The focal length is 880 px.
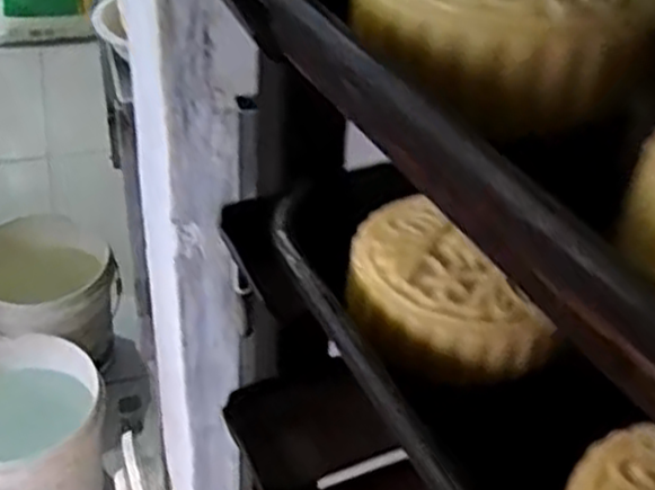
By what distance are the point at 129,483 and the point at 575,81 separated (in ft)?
3.709

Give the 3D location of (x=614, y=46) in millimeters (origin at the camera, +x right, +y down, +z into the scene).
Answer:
(58, -40, 178)

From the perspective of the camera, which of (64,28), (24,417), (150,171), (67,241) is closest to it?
(150,171)

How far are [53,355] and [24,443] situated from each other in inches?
6.03

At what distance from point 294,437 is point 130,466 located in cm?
94.3

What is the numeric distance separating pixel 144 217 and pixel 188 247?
1.251 ft

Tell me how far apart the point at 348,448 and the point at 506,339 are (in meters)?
0.132

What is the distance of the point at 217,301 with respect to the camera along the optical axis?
2.337 feet

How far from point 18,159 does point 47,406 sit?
102.7 centimetres

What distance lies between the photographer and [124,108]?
36.41 inches

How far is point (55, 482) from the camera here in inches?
51.07

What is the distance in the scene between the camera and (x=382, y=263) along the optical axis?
0.262 metres

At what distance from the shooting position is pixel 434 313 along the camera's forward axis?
0.247 metres

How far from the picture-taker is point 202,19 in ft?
1.842

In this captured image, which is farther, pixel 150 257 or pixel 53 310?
pixel 53 310

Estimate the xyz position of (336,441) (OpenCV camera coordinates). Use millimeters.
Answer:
(4, 79, 358)

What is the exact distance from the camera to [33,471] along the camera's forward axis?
127.1 cm

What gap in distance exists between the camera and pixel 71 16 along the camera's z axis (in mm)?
2609

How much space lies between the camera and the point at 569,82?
0.594 feet

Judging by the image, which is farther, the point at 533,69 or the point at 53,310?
the point at 53,310

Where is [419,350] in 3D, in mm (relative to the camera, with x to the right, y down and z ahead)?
(26, 30, 254)

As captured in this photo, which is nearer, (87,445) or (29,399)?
(87,445)

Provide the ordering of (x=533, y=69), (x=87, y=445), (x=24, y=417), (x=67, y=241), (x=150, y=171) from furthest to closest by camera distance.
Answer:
(x=67, y=241), (x=24, y=417), (x=87, y=445), (x=150, y=171), (x=533, y=69)
